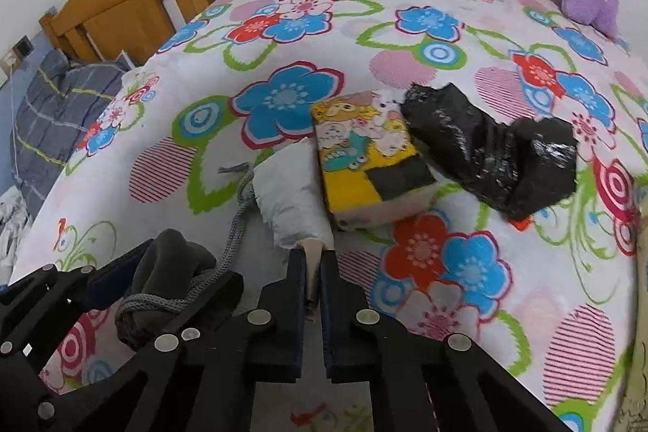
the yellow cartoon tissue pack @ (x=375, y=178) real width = 4.8cm
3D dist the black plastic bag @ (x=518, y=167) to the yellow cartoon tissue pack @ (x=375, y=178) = 7.2cm
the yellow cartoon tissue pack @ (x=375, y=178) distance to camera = 13.1cm
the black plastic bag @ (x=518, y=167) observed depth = 11.5cm
